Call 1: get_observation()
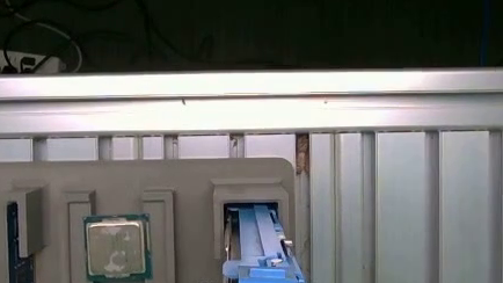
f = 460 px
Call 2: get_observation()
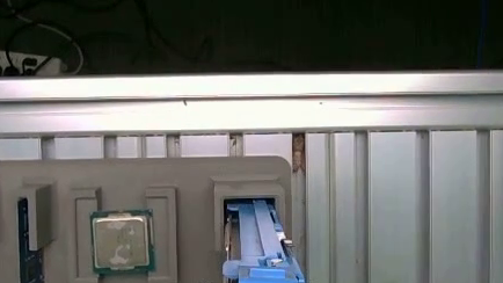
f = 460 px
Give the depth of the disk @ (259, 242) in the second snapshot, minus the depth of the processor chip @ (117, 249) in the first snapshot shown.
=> -2.9 inches
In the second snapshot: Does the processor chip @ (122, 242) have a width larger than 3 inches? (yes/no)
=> No
